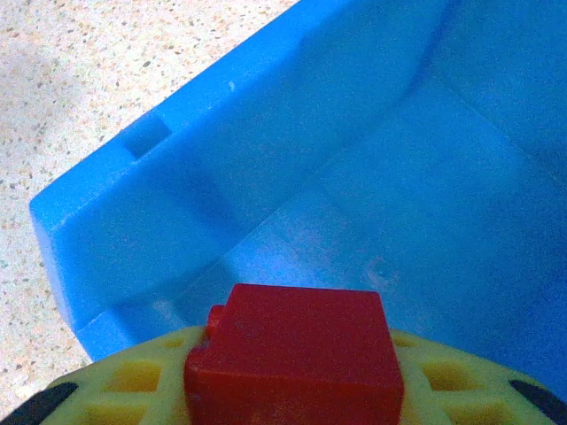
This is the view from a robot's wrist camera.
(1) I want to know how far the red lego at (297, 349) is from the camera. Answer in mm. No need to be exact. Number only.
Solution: 71
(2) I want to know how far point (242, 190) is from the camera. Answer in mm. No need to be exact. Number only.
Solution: 141
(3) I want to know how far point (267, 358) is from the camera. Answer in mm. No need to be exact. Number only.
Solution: 68
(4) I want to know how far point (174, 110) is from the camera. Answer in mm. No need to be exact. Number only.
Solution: 89
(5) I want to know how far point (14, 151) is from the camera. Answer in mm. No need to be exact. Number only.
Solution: 209
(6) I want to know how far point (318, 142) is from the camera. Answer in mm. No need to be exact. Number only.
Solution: 164
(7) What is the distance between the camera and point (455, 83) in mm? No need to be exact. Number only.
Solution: 200
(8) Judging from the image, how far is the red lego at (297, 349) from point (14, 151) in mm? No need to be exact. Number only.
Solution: 226
